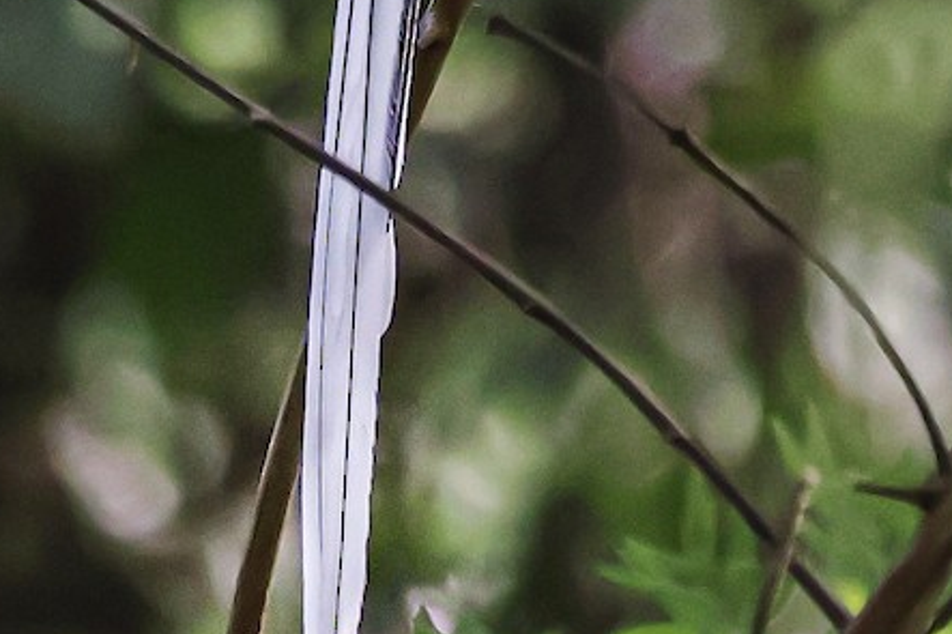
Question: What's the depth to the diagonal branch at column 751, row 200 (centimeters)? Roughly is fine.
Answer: 66

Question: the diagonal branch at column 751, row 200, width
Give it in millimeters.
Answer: 4

